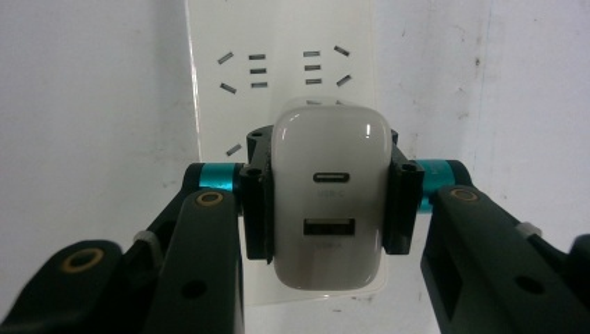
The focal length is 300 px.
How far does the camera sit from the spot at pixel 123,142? 16.5 cm
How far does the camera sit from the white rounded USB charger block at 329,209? 8.8 cm
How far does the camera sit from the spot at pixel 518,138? 18.1 cm
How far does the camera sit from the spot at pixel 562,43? 17.9 cm
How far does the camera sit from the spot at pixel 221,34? 13.7 cm
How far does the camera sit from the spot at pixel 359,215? 8.9 cm
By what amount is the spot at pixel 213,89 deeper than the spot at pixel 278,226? 4.8 cm
